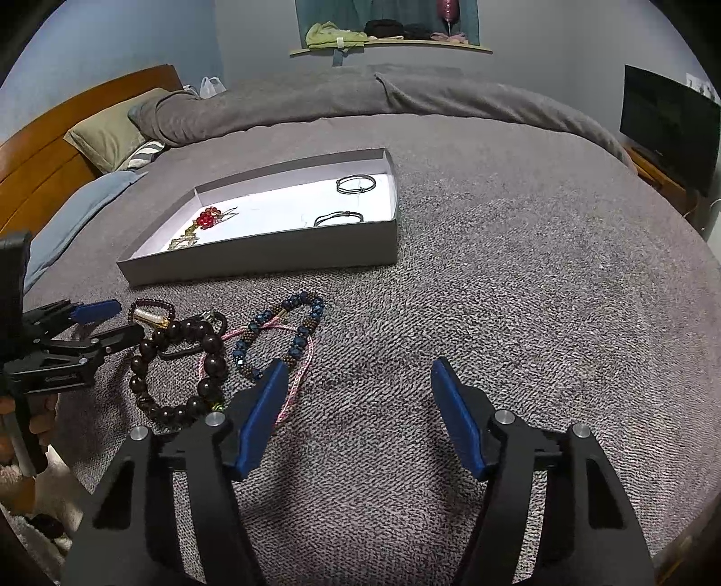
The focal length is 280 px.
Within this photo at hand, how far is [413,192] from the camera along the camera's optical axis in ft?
0.91

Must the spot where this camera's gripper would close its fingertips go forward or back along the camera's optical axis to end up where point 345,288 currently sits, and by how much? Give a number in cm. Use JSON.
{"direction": "forward", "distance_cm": 5.9}

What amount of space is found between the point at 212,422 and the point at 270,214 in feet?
0.86

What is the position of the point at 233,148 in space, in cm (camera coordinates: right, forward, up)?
(-32.2, 60.0, 38.6)

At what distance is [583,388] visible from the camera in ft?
0.39

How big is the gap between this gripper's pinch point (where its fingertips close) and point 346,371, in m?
0.02

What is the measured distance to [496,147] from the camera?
15.79 inches

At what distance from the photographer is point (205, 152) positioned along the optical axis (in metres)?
0.65

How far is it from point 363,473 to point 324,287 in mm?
123

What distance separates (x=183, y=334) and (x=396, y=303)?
0.481 ft

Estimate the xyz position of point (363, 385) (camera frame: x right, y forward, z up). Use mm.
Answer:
(3, 142, -47)

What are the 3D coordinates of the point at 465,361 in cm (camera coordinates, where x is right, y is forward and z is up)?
(6.0, 14.2, -3.6)

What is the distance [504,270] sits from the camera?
0.18 m

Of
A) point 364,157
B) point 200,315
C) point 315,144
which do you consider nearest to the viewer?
point 200,315

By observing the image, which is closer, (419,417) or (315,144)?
(419,417)

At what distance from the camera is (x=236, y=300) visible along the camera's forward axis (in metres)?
0.19

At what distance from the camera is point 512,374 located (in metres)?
0.13

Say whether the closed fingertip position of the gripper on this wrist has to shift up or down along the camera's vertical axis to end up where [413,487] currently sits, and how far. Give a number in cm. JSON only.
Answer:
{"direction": "down", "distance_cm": 5.6}

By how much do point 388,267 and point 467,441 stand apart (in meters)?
0.14

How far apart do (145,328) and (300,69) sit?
240.9 centimetres

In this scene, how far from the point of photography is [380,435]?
12.9 centimetres

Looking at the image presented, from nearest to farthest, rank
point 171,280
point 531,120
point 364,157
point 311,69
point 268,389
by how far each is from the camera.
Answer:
point 268,389 < point 171,280 < point 364,157 < point 531,120 < point 311,69

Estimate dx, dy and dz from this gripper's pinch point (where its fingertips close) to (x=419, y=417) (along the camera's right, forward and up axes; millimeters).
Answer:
(31, 1, -25)

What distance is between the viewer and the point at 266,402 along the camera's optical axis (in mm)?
85

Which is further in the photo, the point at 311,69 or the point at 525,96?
the point at 311,69

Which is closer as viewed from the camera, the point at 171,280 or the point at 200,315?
the point at 200,315

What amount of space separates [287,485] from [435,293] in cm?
14.3
